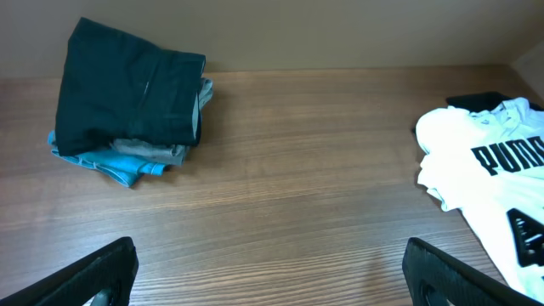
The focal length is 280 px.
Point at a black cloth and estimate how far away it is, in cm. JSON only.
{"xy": [131, 85], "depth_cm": 51.5}
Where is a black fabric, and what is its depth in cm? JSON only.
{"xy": [478, 102], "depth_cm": 79.8}
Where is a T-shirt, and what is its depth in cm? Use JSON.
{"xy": [482, 164], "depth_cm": 68.1}
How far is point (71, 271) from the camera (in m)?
0.068
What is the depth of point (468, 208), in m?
0.607
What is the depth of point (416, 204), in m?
0.603
